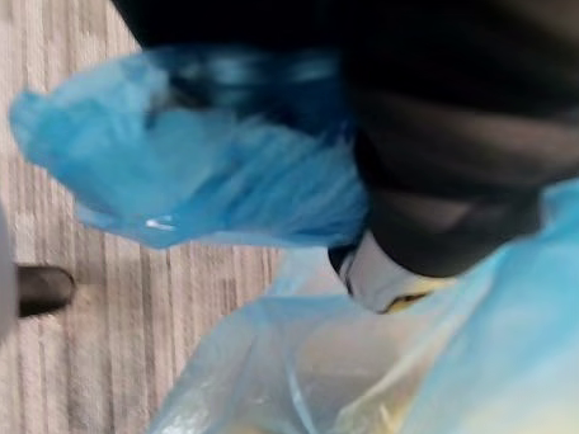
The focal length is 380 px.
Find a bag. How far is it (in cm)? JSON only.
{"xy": [178, 145], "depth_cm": 7.7}
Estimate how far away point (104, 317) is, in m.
0.56
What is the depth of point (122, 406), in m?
0.56
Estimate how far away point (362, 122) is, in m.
0.07
